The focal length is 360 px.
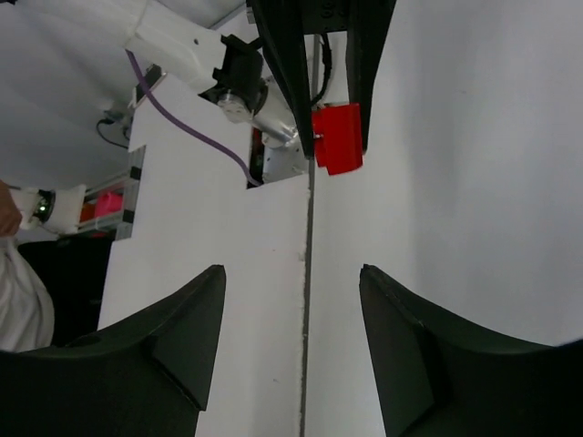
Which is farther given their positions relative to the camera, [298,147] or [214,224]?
[214,224]

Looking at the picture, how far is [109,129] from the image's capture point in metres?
1.325

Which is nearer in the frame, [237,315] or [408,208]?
[408,208]

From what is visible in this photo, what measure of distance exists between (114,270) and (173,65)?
1.957 ft

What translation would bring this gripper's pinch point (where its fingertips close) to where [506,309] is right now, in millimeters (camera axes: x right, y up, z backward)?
(197, -59, -182)

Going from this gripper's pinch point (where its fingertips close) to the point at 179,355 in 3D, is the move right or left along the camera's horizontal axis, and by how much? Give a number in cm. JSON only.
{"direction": "left", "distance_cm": 2.8}

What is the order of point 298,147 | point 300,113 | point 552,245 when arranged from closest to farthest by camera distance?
1. point 300,113
2. point 552,245
3. point 298,147

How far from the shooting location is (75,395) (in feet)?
0.168

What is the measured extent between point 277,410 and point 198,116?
58.5 cm

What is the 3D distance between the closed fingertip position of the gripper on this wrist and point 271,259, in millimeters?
383

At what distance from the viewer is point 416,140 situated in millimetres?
428

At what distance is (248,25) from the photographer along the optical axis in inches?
27.79

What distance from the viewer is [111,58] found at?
103.5 cm

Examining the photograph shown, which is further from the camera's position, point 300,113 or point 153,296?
point 153,296

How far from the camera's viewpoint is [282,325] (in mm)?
488

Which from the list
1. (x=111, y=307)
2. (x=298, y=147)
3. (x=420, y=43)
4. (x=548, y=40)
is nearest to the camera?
(x=548, y=40)

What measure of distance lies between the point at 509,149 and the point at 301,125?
0.887 feet

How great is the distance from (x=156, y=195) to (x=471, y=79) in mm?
656

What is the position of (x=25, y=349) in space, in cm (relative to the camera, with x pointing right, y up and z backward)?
(-72.0, -33.3, -93.5)

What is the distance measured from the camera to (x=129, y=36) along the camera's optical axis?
379 millimetres

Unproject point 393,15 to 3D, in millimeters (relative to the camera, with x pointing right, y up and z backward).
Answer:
(133, 288, -493)

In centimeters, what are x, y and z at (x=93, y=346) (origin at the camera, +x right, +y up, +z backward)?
(-4.1, -2.5, -7.1)

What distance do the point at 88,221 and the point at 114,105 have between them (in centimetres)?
48.8

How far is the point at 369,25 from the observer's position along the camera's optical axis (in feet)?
0.552

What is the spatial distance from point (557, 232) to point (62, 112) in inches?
57.91

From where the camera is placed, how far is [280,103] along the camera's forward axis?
52.0 centimetres

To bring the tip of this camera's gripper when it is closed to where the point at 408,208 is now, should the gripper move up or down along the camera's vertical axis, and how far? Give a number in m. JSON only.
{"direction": "up", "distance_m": 0.038}
